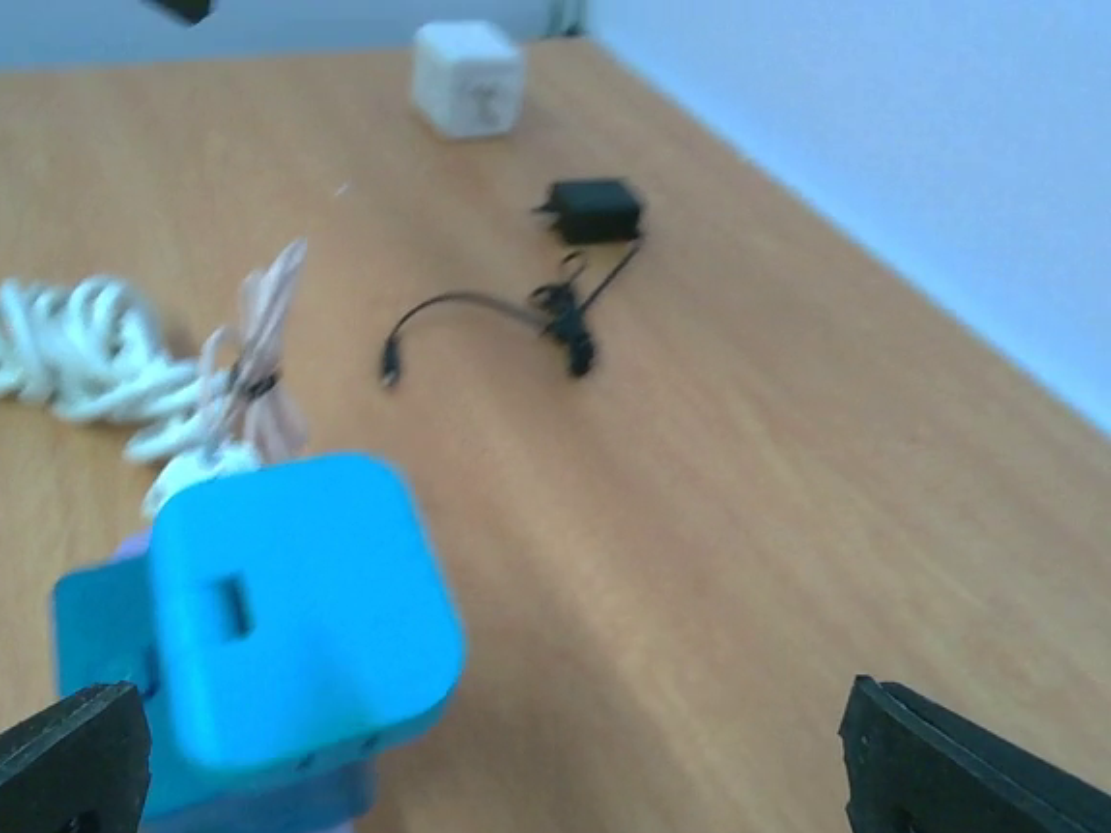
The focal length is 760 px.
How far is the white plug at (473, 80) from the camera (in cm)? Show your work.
Real span ~ 7.8 cm
Edges: (412, 80), (524, 80)
Span in the image = 524 - 412 = 112 px
Distance = focal length * real span / span in the image = 760 * 7.8 / 112 = 52.9 cm
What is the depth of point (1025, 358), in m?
0.461
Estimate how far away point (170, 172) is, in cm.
45.0
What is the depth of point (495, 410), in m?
0.354
